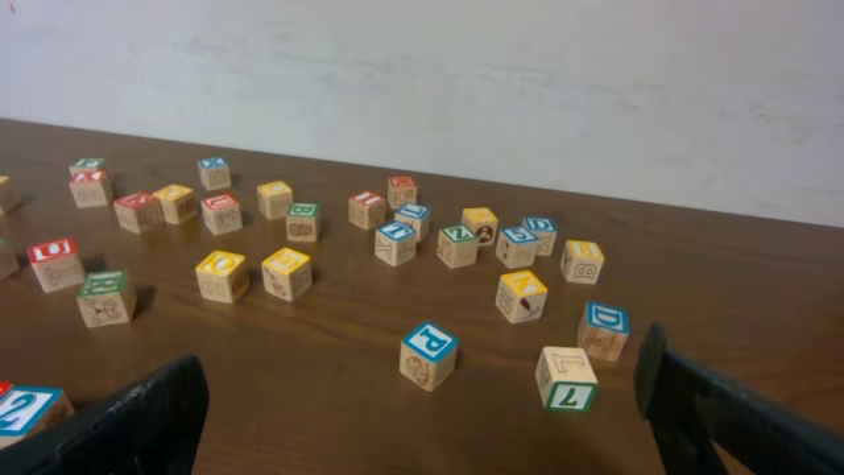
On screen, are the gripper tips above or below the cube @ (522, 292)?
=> Below.
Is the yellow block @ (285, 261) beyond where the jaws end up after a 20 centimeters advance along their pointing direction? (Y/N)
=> Y.
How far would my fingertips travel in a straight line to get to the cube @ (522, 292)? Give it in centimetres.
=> 27.3
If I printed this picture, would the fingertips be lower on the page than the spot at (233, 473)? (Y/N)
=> N.
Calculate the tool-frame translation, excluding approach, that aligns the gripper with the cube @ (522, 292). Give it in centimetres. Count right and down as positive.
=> [8.5, 11.8]
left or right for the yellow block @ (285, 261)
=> left
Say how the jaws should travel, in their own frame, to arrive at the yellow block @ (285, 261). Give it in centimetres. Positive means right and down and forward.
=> [-11.4, 9.9, 24.8]
